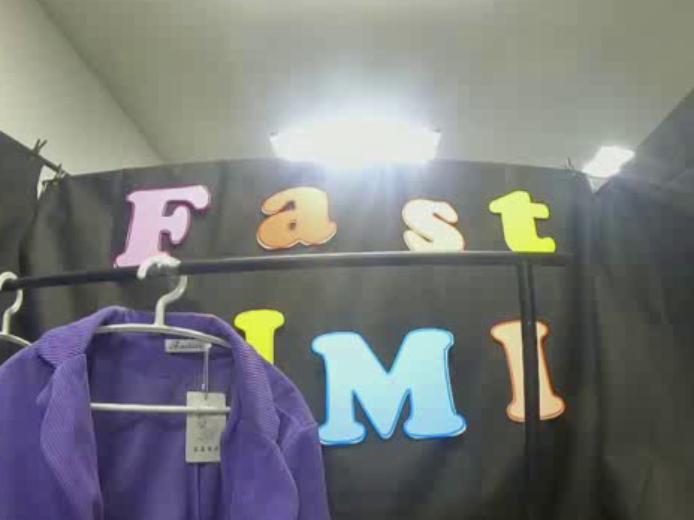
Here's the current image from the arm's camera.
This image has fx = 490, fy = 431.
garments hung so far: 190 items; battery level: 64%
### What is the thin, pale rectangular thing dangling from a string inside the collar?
It is a paper tag hanging from the garment.

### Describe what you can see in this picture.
A purple jacket hangs on a white hanger from a dark rail, with part of another white hanger at the left edge. Behind it, large colourful letters are fixed to a black curtain, and bright lights shine from the ceiling above.

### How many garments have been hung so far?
190 items

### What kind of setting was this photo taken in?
It is an indoor space closed off by black curtains, with a clothes rack and ceiling lights.

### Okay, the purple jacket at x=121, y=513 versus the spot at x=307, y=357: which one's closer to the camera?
Going with the purple jacket at x=121, y=513.

